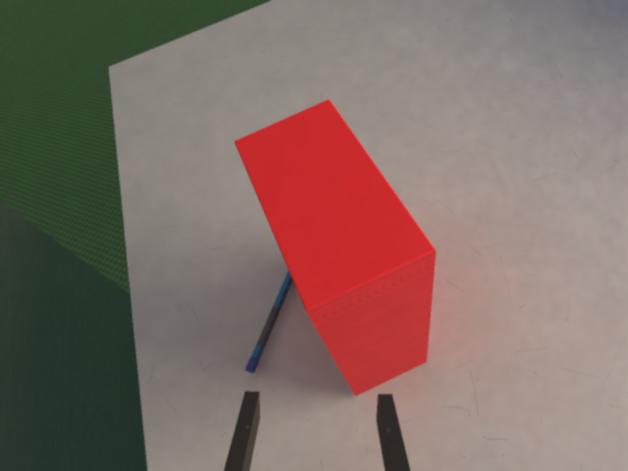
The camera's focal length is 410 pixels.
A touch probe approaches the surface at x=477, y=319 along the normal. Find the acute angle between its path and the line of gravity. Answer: 0°
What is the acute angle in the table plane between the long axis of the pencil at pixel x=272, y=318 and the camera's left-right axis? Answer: 69°
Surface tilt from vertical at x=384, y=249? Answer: 90°
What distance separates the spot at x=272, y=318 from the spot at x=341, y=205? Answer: 21 cm
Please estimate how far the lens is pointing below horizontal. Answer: 56°
